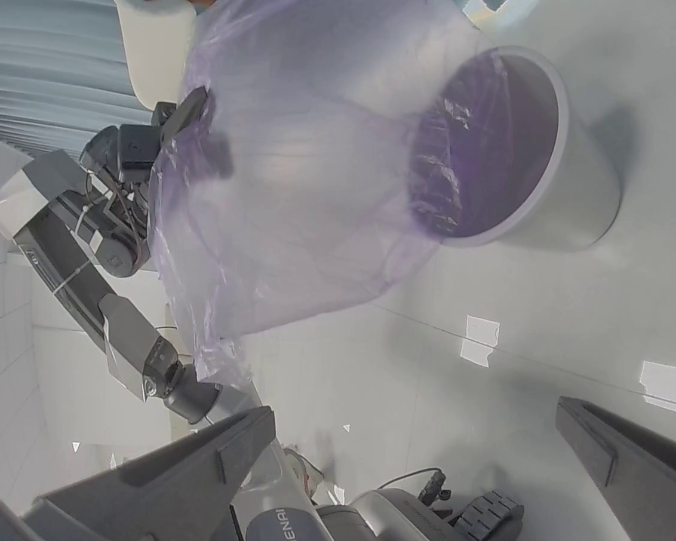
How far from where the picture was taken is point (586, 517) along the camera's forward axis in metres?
0.283

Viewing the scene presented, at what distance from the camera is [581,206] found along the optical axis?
0.811ft

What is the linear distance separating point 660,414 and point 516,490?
11.32 inches

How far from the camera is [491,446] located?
0.470m

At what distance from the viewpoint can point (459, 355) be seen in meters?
0.570

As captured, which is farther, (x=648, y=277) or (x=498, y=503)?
(x=498, y=503)

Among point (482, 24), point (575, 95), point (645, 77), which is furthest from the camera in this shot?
point (482, 24)

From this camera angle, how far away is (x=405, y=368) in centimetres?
72.9

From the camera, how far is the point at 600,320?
32.3 cm

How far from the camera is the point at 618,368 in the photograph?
29.1 cm

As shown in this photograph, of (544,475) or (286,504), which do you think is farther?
(544,475)

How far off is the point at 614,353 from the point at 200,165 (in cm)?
51.5

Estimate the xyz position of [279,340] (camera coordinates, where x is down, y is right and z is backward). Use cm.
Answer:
(38.5, -33.0, -173.0)

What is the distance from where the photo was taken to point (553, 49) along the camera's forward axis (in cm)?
39.4

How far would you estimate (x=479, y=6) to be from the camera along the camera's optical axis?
55.1cm

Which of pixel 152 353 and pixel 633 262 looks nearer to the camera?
pixel 633 262

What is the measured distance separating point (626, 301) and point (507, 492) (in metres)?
0.394

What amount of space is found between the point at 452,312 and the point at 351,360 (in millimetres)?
473

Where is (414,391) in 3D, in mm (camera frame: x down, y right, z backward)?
(289, 173, -690)

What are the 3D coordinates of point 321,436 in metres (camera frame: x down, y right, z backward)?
(0.644, -0.087, -1.146)

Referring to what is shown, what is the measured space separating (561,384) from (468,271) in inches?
10.92

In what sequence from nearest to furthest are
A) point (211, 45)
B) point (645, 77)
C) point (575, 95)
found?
1. point (211, 45)
2. point (645, 77)
3. point (575, 95)

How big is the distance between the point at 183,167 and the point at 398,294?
0.632 m
